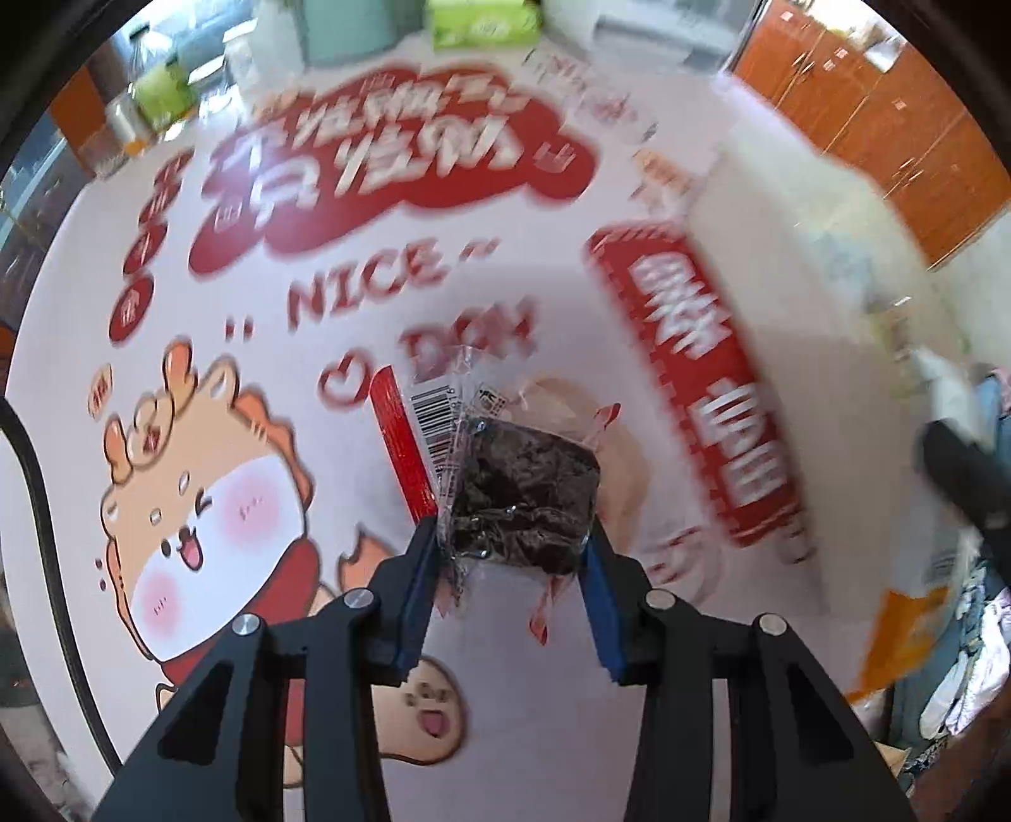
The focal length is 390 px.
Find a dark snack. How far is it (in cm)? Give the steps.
Pixel: (525, 487)
Endpoints: (455, 483), (594, 511)
Apparent span = √((594 − 455)² + (511 − 483)²) = 142 px
True span ≈ 3.7 cm
Depth = focal length × true span / apparent span = 390 × 3.7 / 142 = 10.2 cm
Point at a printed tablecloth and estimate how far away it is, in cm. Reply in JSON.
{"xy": [354, 279], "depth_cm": 18.5}
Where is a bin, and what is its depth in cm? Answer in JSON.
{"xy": [790, 266], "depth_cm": 14.5}
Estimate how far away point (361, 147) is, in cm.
21.7
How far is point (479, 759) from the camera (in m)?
0.131
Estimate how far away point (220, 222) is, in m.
0.191
